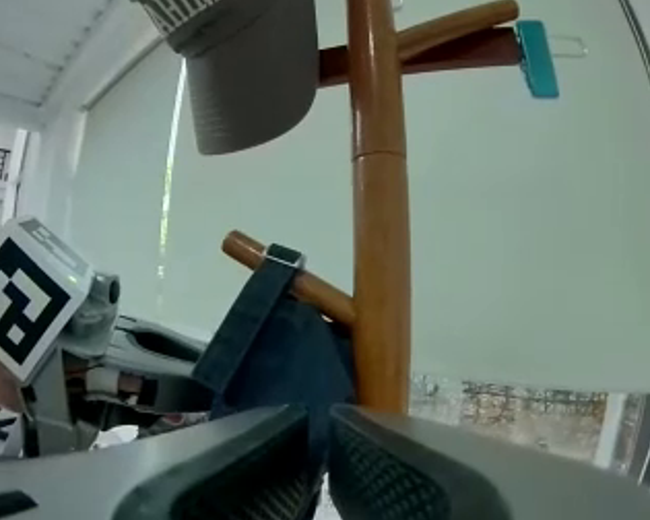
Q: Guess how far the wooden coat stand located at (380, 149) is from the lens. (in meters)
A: 0.163 m
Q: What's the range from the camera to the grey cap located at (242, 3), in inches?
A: 6.3 in
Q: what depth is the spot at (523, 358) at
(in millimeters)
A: 620 mm
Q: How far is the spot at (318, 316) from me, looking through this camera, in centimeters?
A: 16.3 cm
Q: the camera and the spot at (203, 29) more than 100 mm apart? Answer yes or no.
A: Yes
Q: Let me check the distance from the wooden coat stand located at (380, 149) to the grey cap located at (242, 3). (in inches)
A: 5.2 in
